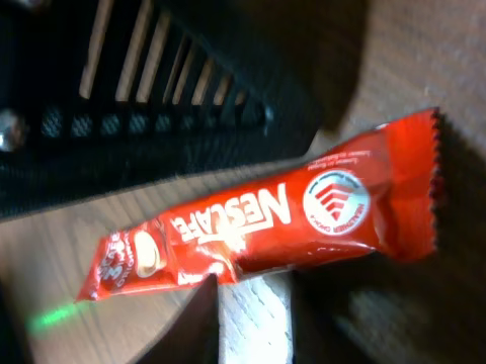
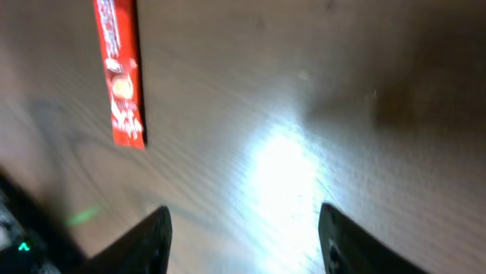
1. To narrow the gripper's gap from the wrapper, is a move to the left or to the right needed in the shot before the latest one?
Right.
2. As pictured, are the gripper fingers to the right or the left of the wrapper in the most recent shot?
Right.
